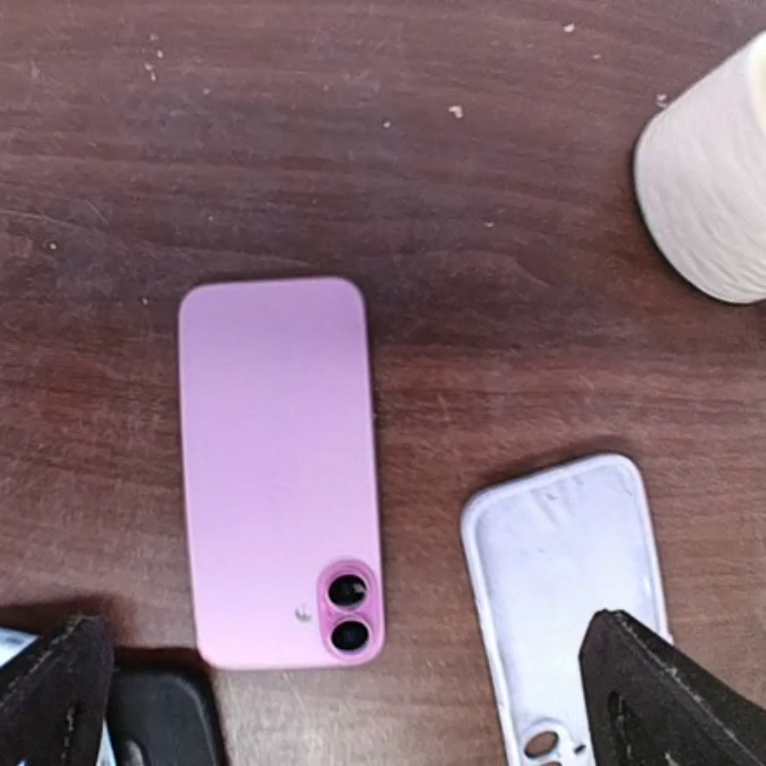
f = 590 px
Q: Is the horizontal gap from the black phone case at (164, 723) to the right edge bigger than half the image width?
A) no
B) yes
A: B)
Q: With col = 1 - int(2 * x / width), which index would the white mug at (761, 166) get, column 1 or column 0?
A) column 1
B) column 0
A: B)
